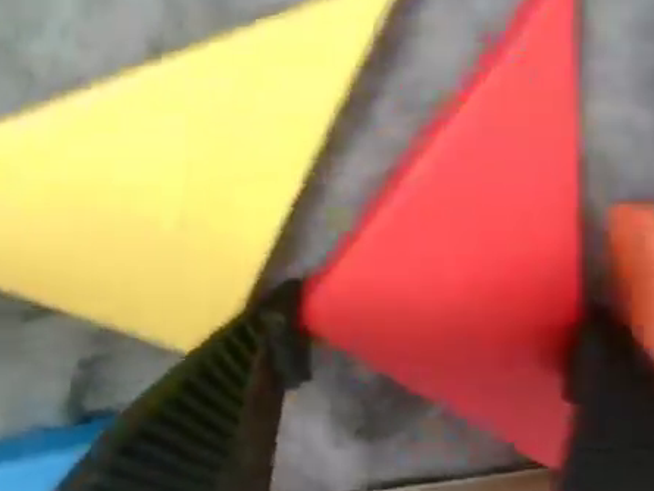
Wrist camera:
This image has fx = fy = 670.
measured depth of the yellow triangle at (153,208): 11.3 cm
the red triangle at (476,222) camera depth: 11.2 cm
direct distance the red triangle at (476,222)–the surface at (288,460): 6.8 cm
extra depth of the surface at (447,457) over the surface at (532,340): 2.8 cm
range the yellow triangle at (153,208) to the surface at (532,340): 6.9 cm
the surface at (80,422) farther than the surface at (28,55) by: 3.0 cm
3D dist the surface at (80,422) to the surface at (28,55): 7.3 cm
